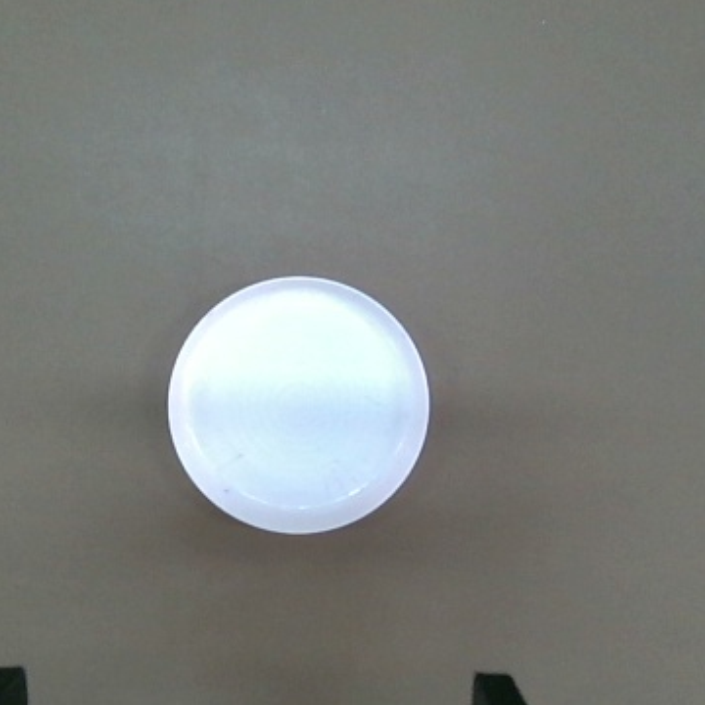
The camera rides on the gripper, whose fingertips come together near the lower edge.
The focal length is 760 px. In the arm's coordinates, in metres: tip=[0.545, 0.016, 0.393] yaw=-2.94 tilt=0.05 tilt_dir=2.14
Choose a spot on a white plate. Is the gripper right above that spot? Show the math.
White plate: at (298, 382)
Going straight down, the gripper lands at: (277, 412)
Gap right in the image: about 0.015 m
Gap up in the image: about 0.020 m
Image right, in the arm's axes = (cos(yaw), sin(yaw)) = (cos(-2.94), sin(-2.94)) = (-0.980, -0.200)
Image up, in the arm's axes = (-sin(yaw), cos(yaw)) = (0.200, -0.980)
Move = gap right * image right + gap up * image up = 0.015 * (-0.980, -0.200) + 0.020 * (0.200, -0.980) = (-0.011, -0.023) m
Goal = tip + move = (0.545, 0.016) + (-0.011, -0.023) = (0.534, -0.007) m
Distance to move = sqrt((-0.011)^2 + (-0.023)^2) = 0.025 m
Lined up (within 0.02 m)? 0.025 >= 0.02, so no
